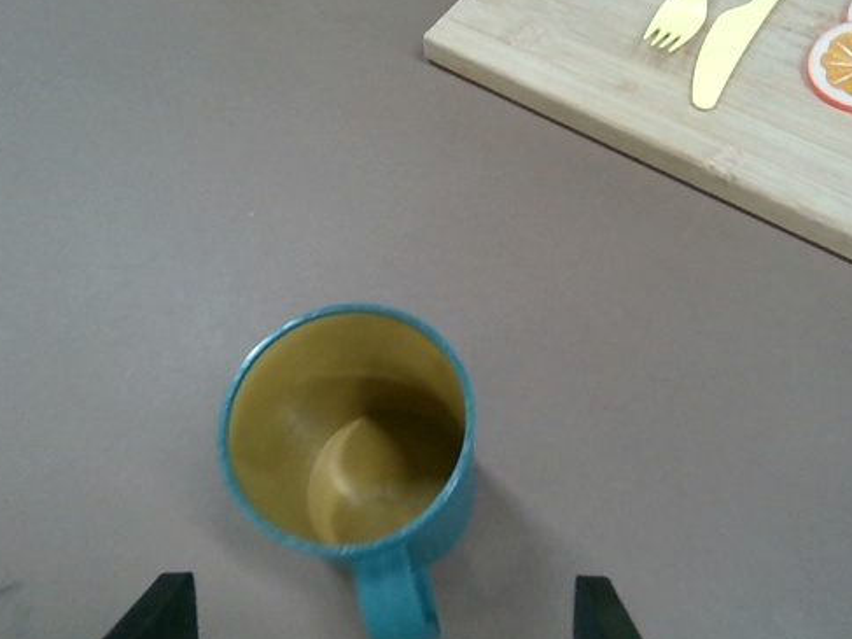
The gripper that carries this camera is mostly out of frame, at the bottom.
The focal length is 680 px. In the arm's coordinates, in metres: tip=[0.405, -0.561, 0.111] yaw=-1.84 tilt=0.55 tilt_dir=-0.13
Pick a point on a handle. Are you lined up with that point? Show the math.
Handle: at (392, 585)
Where the gripper would land: (407, 631)
Error right in the picture ≈ -0.003 m
Error up in the picture ≈ 0.013 m
Picture right, in the arm's axes = (cos(yaw), sin(yaw)) = (cos(-1.84), sin(-1.84)) = (-0.266, -0.964)
Picture up, in the arm's axes = (-sin(yaw), cos(yaw)) = (0.964, -0.266)
Move = error right × picture right + error up × picture up = -0.003 × (-0.266, -0.964) + 0.013 × (0.964, -0.266) = (0.013, -0.001) m
New position = tip + move = (0.405, -0.561) + (0.013, -0.001) = (0.418, -0.562) m
Length of the move = √(0.013² + (-0.001)²) = 0.013 m
Lined up (within 0.02 m)? 0.013 < 0.02, so yes
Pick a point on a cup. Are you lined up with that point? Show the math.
Cup: at (349, 410)
Where the gripper would land: (407, 631)
Error right in the picture ≈ -0.033 m
Error up in the picture ≈ 0.098 m
Picture right, in the arm's axes = (cos(yaw), sin(yaw)) = (cos(-1.84), sin(-1.84)) = (-0.266, -0.964)
Picture up, in the arm's axes = (-sin(yaw), cos(yaw)) = (0.964, -0.266)
Move = error right × picture right + error up × picture up = -0.033 × (-0.266, -0.964) + 0.098 × (0.964, -0.266) = (0.103, 0.006) m
New position = tip + move = (0.405, -0.561) + (0.103, 0.006) = (0.508, -0.555) m
Length of the move = √(0.103² + 0.006²) = 0.103 m
Lined up (within 0.02 m)? 0.103 ≥ 0.02, so no
